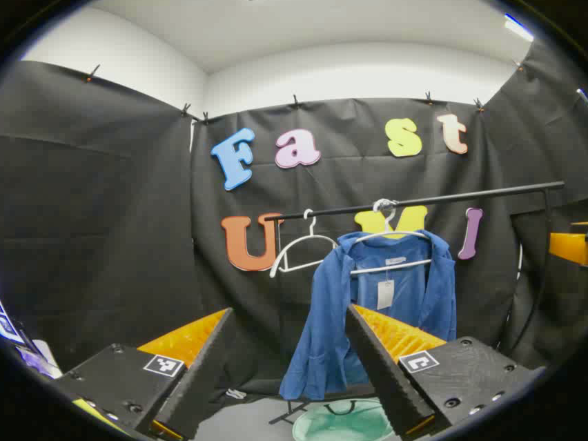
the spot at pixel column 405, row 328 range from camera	101 mm
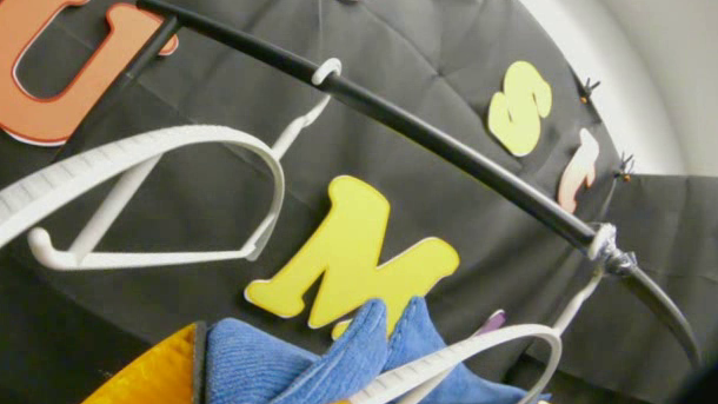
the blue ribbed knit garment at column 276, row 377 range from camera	98 mm
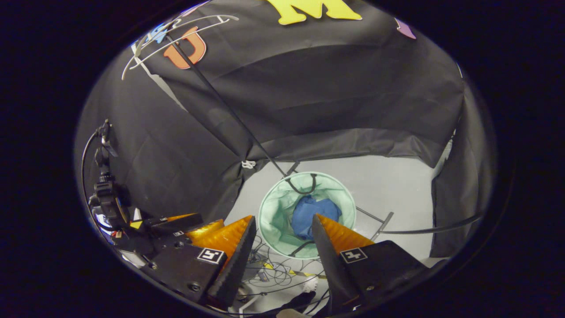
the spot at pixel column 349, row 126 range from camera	696 mm
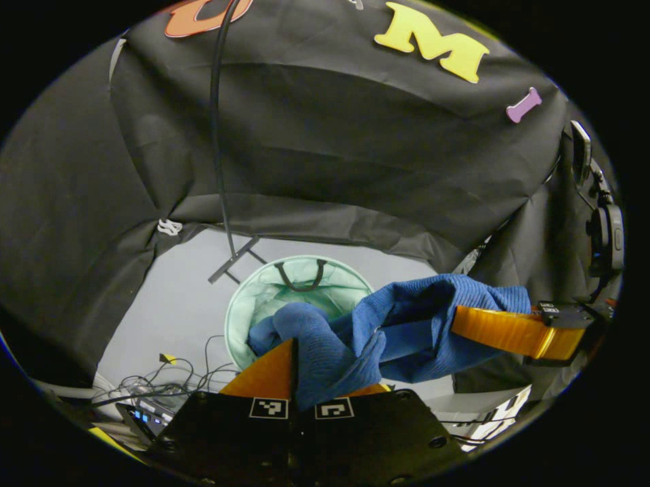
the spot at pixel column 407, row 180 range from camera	686 mm
